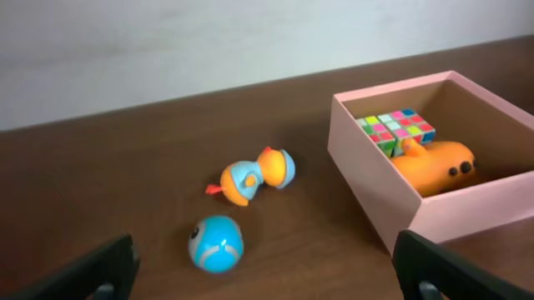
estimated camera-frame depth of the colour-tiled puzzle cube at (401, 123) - 38 cm
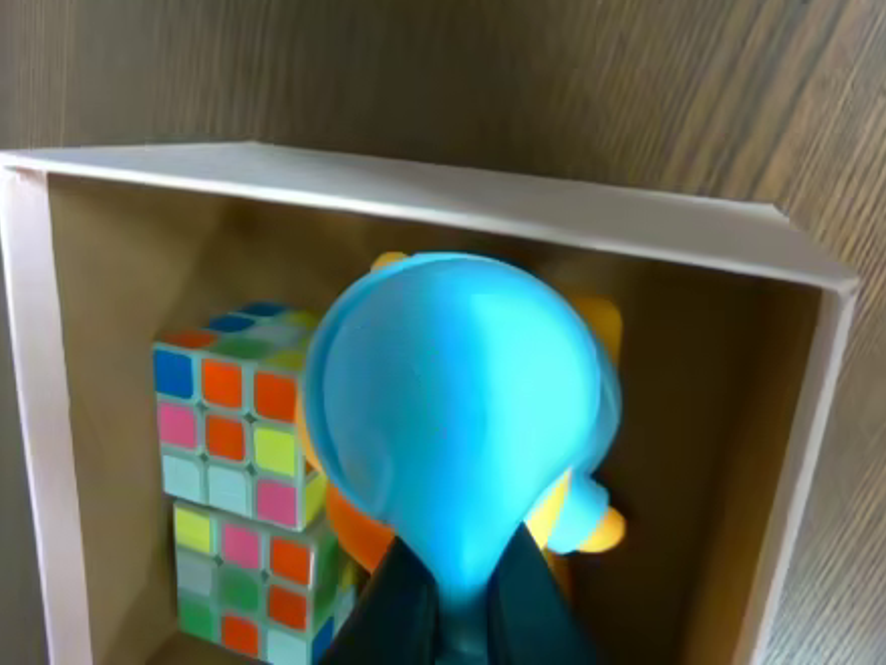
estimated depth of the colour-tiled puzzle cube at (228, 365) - 20 cm
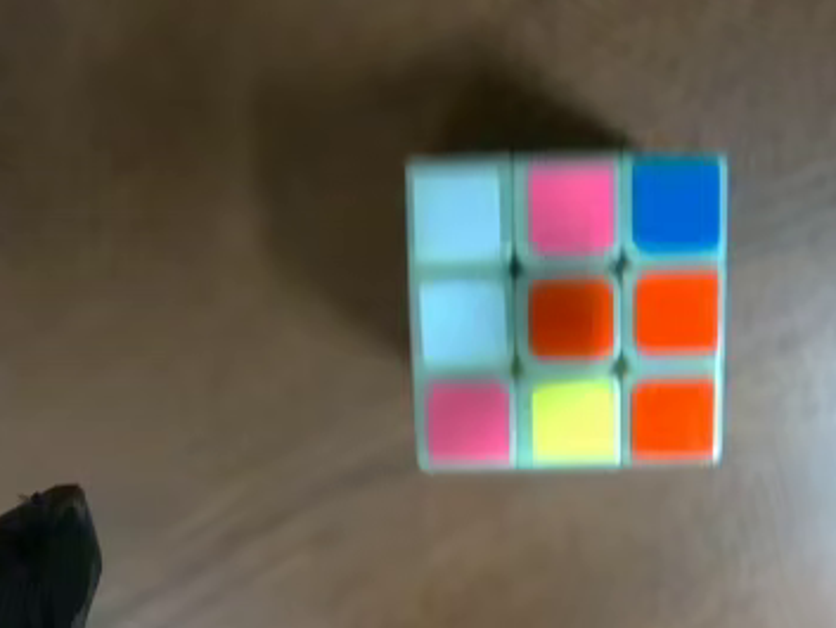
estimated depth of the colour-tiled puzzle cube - 14 cm
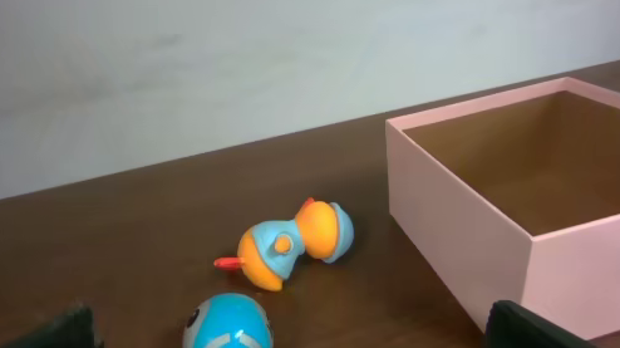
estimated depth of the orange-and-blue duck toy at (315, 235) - 35 cm
